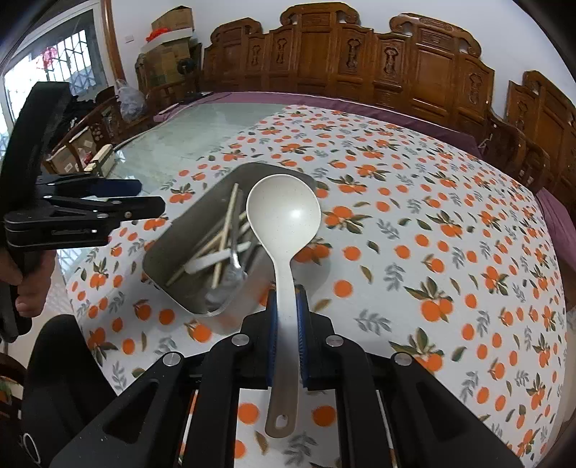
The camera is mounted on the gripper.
Question: Which one is more distant from the lens: the cloth at (450,252) or the ladle at (284,212)? Answer in a sentence.
Answer: The cloth is further away.

Question: Distance of the tray at (190,223) from the lens? Tell me briefly.
Answer: Around 25.6 cm.

Question: how about the point at (396,184), is it farther than 60 cm from the camera
Answer: no

Question: What distance is the point at (426,224) from the camera at? Tell me briefly.
Answer: Maybe 27.6 cm.

